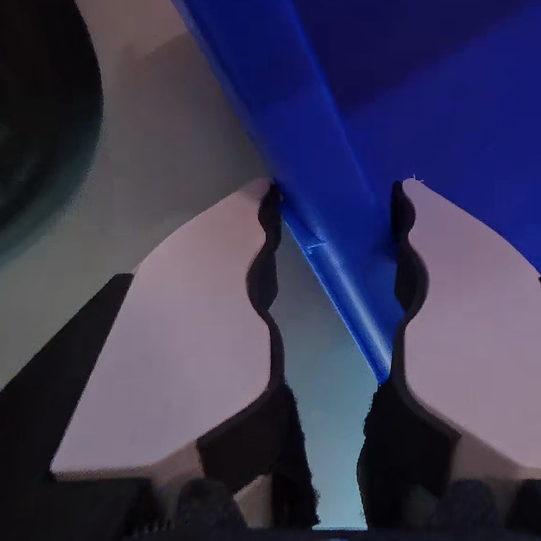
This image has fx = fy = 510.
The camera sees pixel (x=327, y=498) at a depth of 24.5 cm.
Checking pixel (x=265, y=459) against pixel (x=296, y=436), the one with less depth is pixel (x=265, y=459).
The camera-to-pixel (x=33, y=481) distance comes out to 6.9 cm.
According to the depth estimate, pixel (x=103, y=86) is 12.8 cm from the camera.
